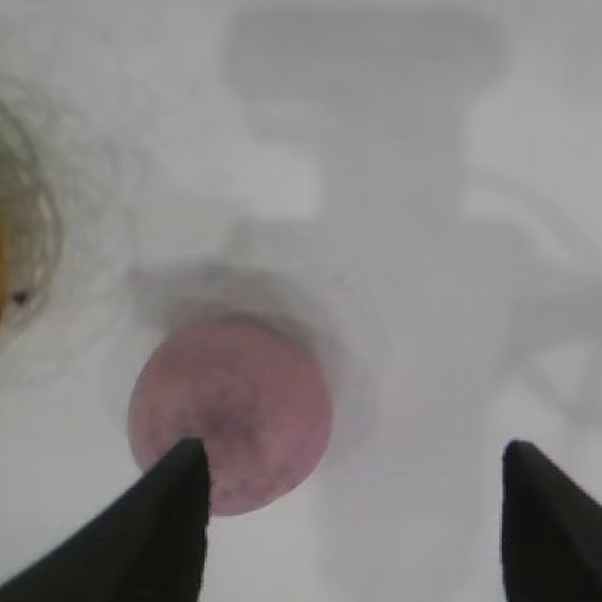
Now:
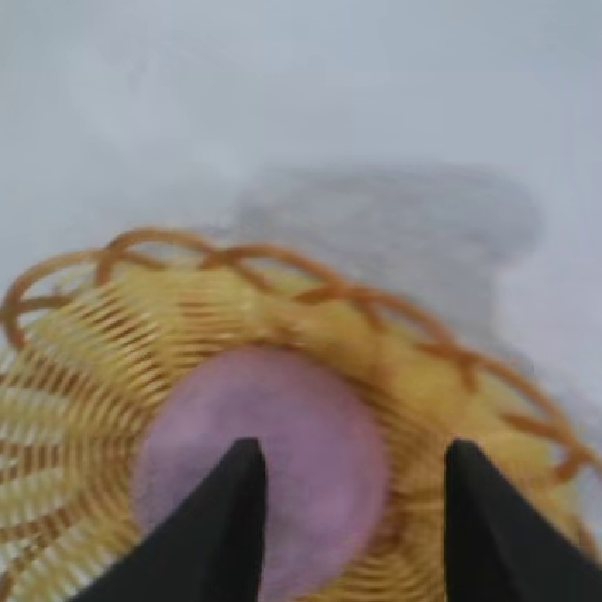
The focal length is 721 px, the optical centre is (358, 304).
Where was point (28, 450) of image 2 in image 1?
out of view
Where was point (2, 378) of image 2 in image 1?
out of view
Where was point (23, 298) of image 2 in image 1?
out of view
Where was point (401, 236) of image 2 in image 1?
out of view
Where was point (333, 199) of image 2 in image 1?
out of view
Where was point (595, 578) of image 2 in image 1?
on the gripper
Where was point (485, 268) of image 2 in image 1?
out of view
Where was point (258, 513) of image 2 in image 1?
on the gripper
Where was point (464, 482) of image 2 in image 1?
on the gripper
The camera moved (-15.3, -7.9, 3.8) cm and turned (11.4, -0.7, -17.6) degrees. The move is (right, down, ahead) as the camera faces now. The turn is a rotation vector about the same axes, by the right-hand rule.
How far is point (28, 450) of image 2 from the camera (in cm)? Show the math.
Match in image 1: out of view, so can't triangulate
Depth by eye ≈ 20.0 cm
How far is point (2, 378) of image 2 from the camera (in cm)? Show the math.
Match in image 1: out of view, so can't triangulate
Depth by eye ≈ 19.8 cm
